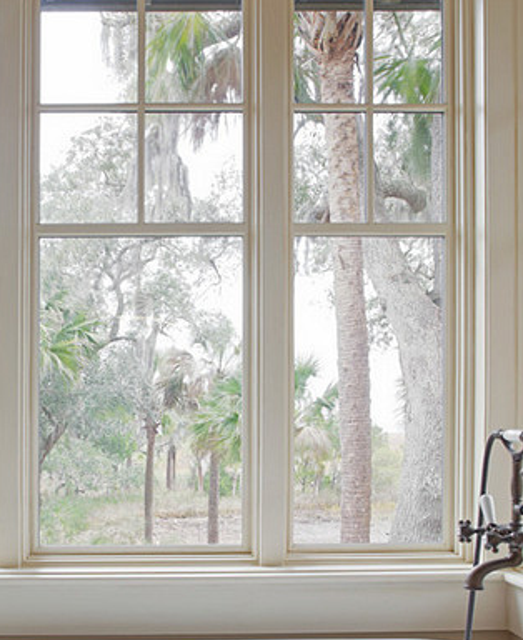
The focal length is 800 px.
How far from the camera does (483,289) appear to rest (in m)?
2.40

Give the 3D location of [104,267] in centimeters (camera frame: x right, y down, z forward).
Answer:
(-48, -16, 241)

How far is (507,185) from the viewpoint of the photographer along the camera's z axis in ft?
7.93

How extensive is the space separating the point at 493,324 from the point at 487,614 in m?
0.82

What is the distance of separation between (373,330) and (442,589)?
2.55ft

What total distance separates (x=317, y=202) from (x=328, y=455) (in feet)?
2.51

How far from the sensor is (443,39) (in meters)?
2.61

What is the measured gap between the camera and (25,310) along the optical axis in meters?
2.33

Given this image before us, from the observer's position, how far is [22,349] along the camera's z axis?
231 cm

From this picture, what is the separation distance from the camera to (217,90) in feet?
8.27

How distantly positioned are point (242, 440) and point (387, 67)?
122 cm

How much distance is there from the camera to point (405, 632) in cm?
223

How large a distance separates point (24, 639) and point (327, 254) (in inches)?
56.5

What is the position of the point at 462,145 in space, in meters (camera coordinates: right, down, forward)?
(0.59, -0.51, 2.53)

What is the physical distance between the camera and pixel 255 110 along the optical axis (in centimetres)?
249

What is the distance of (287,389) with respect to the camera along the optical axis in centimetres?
238

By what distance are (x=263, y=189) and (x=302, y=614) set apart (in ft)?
4.04

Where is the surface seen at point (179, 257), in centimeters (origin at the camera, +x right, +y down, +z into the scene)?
(-25, -18, 244)

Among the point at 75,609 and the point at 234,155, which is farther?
the point at 234,155
